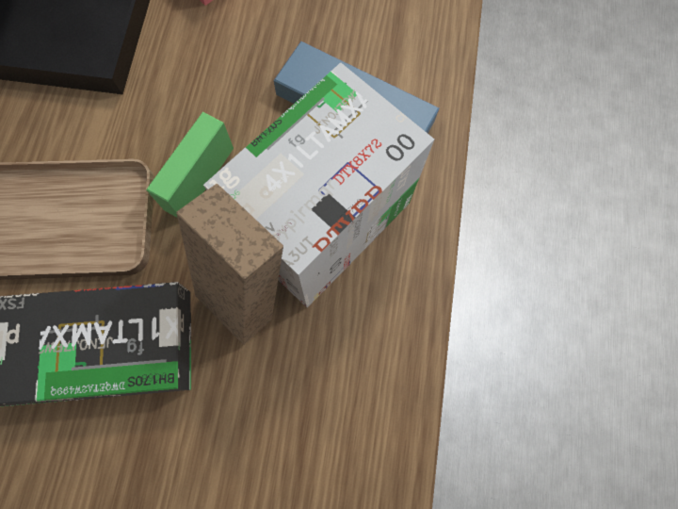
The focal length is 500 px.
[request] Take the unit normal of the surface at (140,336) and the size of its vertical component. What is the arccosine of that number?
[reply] 0°.
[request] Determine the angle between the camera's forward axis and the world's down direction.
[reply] 16°.
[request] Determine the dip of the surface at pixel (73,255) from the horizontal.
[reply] 0°.
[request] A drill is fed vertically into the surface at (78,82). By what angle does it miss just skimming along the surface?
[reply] 0°.
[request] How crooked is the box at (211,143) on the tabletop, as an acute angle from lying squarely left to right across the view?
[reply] 61°.
